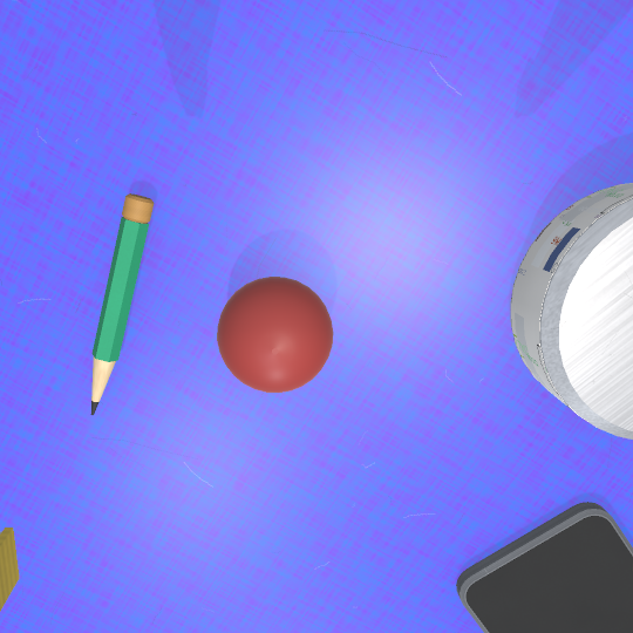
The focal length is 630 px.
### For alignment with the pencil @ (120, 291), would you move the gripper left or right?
left

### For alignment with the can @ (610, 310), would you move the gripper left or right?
right

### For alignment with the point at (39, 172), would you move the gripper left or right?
left

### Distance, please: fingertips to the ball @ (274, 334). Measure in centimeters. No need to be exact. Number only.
10

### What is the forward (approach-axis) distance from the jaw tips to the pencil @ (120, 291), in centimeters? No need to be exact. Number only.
13

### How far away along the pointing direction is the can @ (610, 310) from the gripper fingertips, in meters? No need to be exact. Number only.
0.10

